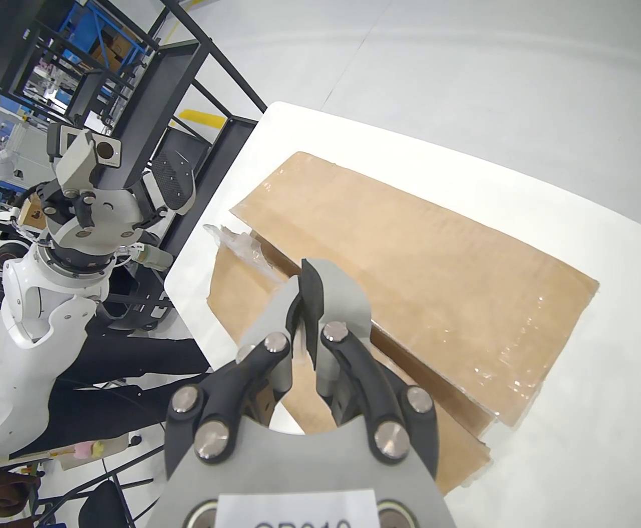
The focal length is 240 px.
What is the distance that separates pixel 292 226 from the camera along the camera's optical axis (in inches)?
10.13

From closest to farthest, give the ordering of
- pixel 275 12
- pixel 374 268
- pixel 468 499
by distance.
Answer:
1. pixel 374 268
2. pixel 468 499
3. pixel 275 12

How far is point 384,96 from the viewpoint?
1.103 m

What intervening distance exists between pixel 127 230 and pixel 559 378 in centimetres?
49.7

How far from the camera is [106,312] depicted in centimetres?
116.4

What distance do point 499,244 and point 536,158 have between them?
91.9cm

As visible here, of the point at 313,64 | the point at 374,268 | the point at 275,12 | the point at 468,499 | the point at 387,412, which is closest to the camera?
the point at 387,412

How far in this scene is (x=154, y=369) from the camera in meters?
0.813

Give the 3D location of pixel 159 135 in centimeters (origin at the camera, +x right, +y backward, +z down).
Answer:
(-40.0, -61.5, -33.0)

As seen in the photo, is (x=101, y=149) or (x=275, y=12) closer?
(x=101, y=149)

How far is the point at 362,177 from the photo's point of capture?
25.7cm

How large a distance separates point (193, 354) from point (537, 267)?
1.029 metres

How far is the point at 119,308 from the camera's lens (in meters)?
1.206

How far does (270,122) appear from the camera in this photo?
0.613 metres

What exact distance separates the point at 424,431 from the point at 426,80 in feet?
4.515

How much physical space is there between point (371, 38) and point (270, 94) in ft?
2.136

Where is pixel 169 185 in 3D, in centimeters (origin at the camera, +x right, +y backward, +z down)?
(-14.1, -23.3, -7.4)

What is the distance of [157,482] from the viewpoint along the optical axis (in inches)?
44.24

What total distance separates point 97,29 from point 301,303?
367.3 centimetres

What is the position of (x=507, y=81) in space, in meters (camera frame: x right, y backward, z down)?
(0.766, -0.872, -0.710)

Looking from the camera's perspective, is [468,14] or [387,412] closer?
[387,412]

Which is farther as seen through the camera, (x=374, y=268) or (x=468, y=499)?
(x=468, y=499)

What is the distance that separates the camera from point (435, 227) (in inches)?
8.14
